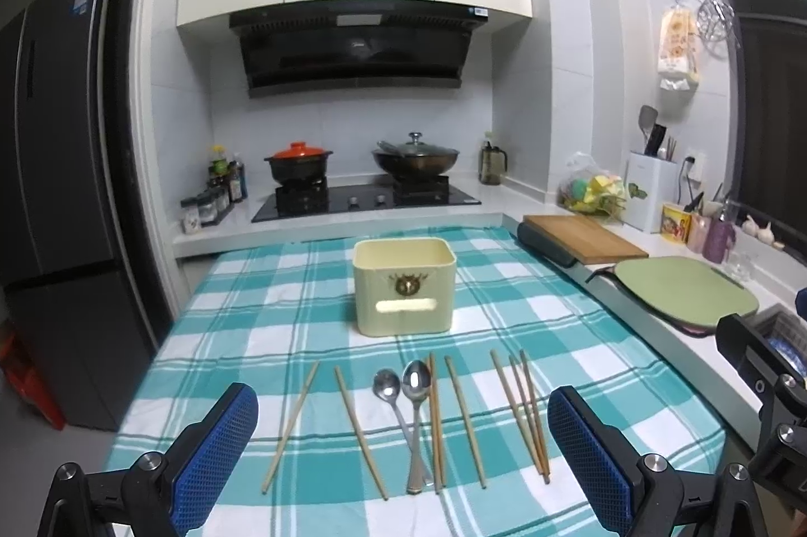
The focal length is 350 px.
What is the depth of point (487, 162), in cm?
140.8
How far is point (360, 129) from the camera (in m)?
1.358
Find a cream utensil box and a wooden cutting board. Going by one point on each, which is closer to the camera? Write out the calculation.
Cream utensil box: at (402, 278), depth ≈ 51.6 cm
Wooden cutting board: at (579, 235), depth ≈ 77.1 cm
Compare the depths: 51.6 < 77.1
Closer to the camera: cream utensil box
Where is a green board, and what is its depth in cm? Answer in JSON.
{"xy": [685, 288], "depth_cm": 53.2}
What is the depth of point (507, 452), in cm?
35.1
